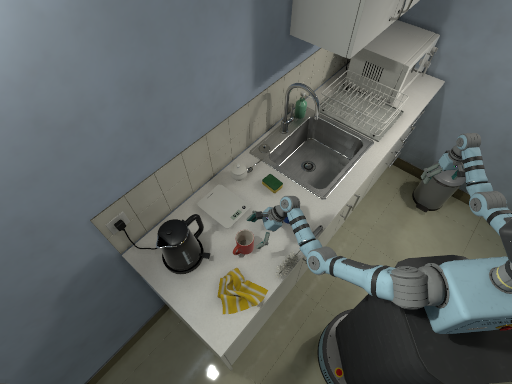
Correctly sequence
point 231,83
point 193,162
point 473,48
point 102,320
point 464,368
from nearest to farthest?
point 464,368 → point 231,83 → point 193,162 → point 102,320 → point 473,48

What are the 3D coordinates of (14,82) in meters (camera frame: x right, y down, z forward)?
(-0.564, -0.256, 0.707)

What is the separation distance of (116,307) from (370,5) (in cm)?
183.0

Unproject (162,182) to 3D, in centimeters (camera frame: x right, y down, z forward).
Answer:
(-40.5, -4.1, 131.1)

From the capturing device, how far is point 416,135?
8.176 feet

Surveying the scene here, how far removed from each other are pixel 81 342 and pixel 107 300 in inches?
10.18

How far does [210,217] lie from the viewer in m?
1.464

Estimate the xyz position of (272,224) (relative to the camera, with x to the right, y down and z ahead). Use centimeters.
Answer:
(6.4, 12.6, 117.0)

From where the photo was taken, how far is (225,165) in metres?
1.648

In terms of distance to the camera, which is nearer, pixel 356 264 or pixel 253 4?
pixel 356 264

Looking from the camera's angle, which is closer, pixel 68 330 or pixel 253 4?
pixel 253 4

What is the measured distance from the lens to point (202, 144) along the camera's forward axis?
138.6 cm

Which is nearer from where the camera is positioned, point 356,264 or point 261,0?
point 356,264

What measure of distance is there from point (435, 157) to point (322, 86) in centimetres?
120.9

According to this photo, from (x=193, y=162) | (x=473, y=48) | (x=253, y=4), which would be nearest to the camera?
(x=253, y=4)

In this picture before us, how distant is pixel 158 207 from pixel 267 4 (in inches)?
38.61

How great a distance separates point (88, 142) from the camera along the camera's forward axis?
0.939m

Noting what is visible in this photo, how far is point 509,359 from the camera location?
34.47 inches

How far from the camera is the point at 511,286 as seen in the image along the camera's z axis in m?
0.721

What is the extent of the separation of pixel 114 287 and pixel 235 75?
1149mm

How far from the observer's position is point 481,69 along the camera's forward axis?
190.6 cm

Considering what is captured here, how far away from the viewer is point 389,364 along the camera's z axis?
43.41 inches

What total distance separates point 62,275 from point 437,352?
1.310 meters
